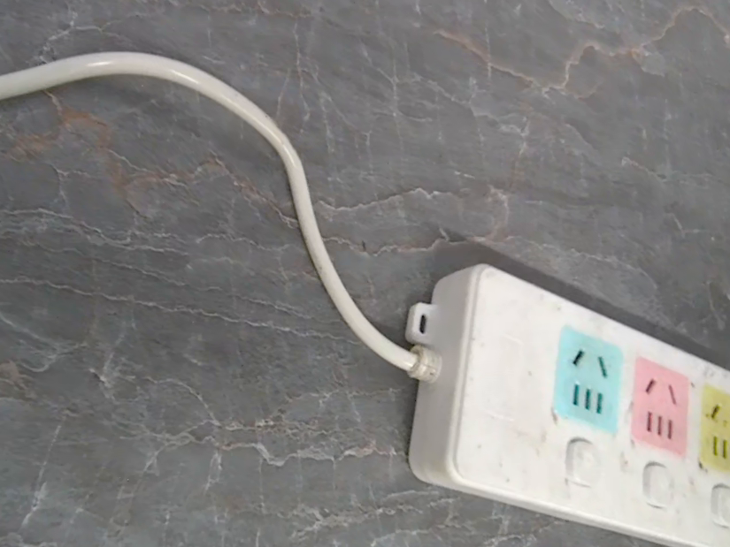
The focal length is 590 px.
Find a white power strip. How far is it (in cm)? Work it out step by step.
Position in the image: (572, 419)
Opposite edges: (641, 536), (689, 354)
Apparent size = sqrt((689 - 641)^2 + (536 - 354)^2) = 188 px
True size: about 8.0 cm
Depth = focal length * true size / apparent size = 590 * 8.0 / 188 = 25.1 cm
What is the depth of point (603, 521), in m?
0.229
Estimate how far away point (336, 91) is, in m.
0.248
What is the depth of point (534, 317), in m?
0.230
